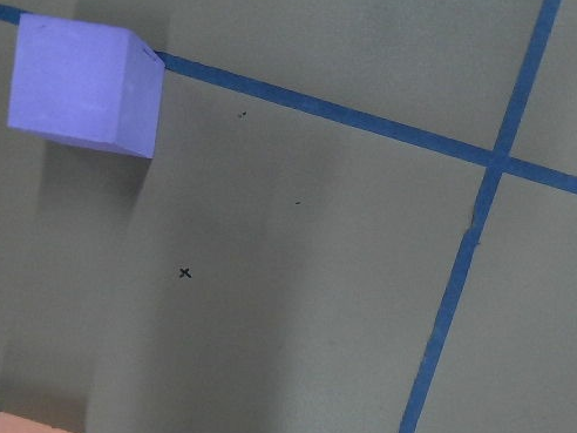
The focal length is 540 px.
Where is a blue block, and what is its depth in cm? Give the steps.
Position in the image: (87, 82)
Opposite edges: (12, 74), (160, 96)
Apparent size = sqrt((160 - 12)^2 + (96 - 74)^2) = 150 px
Physical size: about 8.1 cm
Distance from the camera = focal length * physical size / apparent size = 540 * 8.1 / 150 = 29.2 cm
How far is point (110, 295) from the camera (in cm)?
35.2
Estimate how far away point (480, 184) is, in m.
0.34
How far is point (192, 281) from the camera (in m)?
0.35
